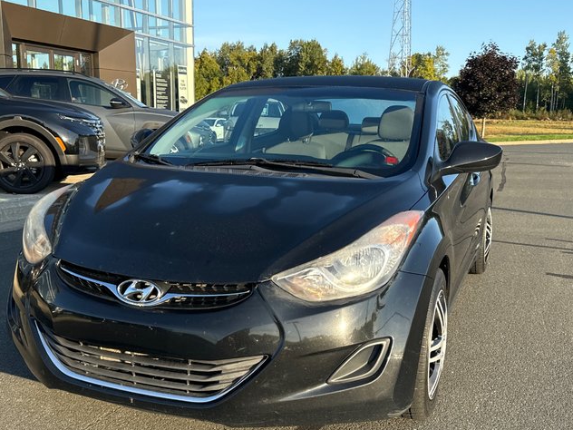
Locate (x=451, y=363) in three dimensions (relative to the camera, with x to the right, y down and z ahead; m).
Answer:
(0.91, 0.83, 3.72)

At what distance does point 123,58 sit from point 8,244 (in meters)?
18.0

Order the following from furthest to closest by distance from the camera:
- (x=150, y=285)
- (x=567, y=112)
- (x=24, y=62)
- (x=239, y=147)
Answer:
(x=567, y=112)
(x=24, y=62)
(x=239, y=147)
(x=150, y=285)

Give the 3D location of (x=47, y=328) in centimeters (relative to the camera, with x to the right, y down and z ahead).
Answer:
(-96, 46, 264)

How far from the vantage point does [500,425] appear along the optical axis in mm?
3006

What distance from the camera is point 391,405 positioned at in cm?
257

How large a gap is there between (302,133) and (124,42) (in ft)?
68.1

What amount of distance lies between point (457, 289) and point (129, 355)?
206cm

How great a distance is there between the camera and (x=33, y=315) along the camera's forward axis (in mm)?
2698

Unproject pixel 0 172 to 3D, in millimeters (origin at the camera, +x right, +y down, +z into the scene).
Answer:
(-3754, -553, 8698)

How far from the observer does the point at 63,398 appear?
3.07 meters

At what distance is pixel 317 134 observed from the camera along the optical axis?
12.5ft

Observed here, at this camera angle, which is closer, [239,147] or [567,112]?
[239,147]

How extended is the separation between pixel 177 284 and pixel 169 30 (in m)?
25.1

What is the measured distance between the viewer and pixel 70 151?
8.80m

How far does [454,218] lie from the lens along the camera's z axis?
3648 millimetres

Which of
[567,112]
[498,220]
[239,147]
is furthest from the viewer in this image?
[567,112]

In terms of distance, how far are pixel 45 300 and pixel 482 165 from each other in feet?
7.76

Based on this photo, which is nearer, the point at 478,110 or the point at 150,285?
the point at 150,285

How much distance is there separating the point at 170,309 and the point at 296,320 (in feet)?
1.53

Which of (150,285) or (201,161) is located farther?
(201,161)

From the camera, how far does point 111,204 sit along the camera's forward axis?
3028 millimetres

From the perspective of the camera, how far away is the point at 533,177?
1456cm
